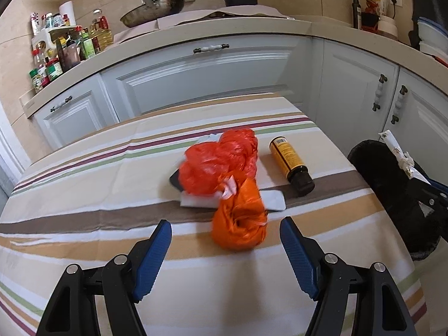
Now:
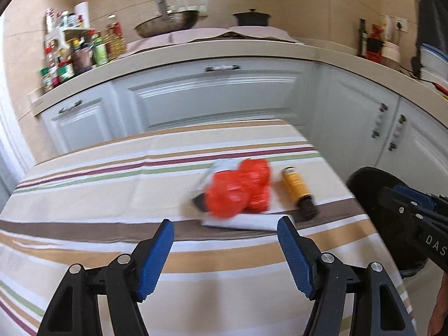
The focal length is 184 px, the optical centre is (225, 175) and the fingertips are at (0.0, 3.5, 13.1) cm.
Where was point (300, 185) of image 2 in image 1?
[291, 156]
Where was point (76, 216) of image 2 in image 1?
[62, 208]
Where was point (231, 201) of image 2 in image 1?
[206, 174]
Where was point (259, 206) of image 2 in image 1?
[243, 180]
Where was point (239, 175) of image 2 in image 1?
[218, 146]
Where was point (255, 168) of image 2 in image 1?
[237, 137]
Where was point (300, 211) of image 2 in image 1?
[292, 186]
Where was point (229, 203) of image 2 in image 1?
[203, 177]
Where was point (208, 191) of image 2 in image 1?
[183, 165]
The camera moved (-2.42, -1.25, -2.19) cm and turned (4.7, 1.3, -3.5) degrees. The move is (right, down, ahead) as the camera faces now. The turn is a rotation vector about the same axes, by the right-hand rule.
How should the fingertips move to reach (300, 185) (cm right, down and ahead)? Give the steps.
Same point in image 1: (291, 156)
Lens distortion: too large to triangulate
Depth ≈ 20.1 cm
Right of the camera ≈ 8.7 cm
Down from the camera ≈ 1.2 cm
From the fingertips = (right, down, depth) - fingertips = (8.7, 1.2, 20.1) - (0.0, 3.5, 13.1) = (8.7, -2.3, 7.0) cm
Would the fingertips close on that exact spot? no
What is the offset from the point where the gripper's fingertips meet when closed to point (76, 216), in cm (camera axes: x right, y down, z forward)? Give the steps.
Same point in image 1: (62, 208)
Lens distortion: too large to triangulate
Depth ≈ 20.2 cm
Right of the camera ≈ -22.2 cm
Down from the camera ≈ 6.1 cm
From the fingertips = (right, down, depth) - fingertips = (-22.2, 6.1, 20.2) - (0.0, 3.5, 13.1) = (-22.2, 2.6, 7.1) cm
Would the fingertips close on that exact spot? no
